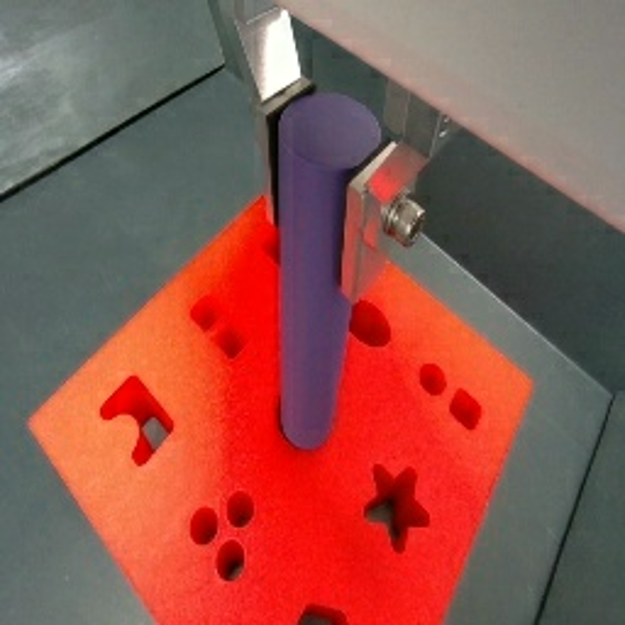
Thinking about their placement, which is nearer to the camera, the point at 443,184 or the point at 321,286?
the point at 321,286

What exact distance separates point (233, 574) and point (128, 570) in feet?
0.205

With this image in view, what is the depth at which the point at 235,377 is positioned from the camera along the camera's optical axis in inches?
9.65

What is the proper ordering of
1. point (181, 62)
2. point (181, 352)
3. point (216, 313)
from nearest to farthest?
point (181, 352)
point (216, 313)
point (181, 62)

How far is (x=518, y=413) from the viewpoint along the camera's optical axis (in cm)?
24.9

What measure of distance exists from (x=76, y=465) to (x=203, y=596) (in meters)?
0.092

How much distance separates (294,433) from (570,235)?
254 millimetres

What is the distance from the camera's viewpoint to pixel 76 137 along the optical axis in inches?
15.44

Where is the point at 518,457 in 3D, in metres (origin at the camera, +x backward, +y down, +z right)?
(-0.289, 0.083, 0.163)

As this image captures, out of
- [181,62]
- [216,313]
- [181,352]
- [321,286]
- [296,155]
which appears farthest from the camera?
[181,62]

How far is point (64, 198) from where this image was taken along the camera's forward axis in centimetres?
36.9

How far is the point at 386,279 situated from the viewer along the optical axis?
0.289m

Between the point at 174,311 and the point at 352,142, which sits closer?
the point at 352,142

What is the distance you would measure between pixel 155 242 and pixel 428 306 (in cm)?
24.6

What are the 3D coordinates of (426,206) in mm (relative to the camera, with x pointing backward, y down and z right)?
(-375, -79, 119)

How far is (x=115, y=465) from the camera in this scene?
0.216 metres

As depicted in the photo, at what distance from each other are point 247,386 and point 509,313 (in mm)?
250

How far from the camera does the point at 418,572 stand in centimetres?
20.3

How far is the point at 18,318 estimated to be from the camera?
30.8 centimetres

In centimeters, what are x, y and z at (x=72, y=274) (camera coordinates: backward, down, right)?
(-33.1, -2.5, -20.4)

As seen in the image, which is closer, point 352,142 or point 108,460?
point 352,142

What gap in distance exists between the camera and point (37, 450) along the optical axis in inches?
10.42

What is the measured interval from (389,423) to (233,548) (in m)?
0.108
